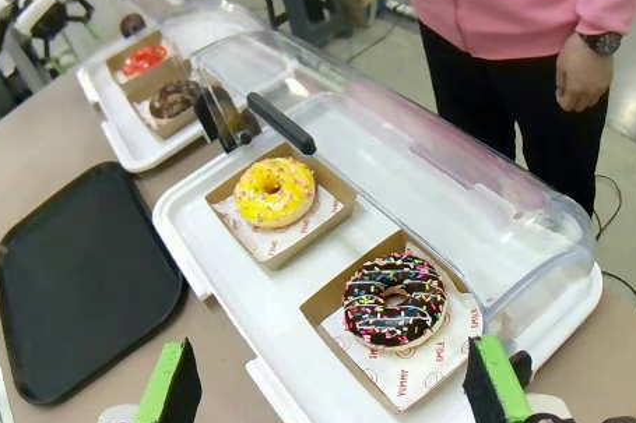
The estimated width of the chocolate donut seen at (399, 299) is 9.2 centimeters.
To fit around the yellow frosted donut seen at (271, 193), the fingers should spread 9.4 centimeters.
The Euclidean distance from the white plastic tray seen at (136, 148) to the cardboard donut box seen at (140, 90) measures 15.2 centimeters.
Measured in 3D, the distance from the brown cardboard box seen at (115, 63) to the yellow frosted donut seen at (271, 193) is 58.4 centimeters.
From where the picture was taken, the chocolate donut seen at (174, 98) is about 75.6 centimeters away.
